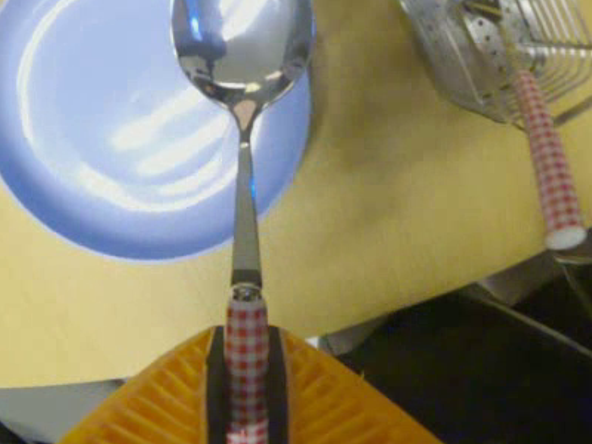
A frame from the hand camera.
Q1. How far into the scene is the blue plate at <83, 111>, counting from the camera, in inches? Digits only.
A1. 10.6

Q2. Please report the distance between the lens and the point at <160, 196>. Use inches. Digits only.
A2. 11.3

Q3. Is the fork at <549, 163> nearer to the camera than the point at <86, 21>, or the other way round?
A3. fork at <549, 163>

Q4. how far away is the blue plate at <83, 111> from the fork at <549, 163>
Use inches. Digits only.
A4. 10.0

